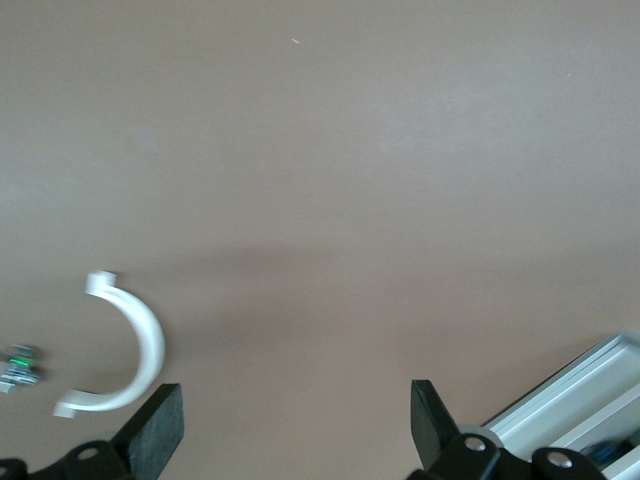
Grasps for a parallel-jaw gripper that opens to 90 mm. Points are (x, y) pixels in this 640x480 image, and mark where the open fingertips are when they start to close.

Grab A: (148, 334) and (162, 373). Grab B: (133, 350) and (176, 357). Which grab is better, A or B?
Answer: B

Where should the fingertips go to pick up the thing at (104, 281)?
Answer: [[140, 352], [169, 360]]

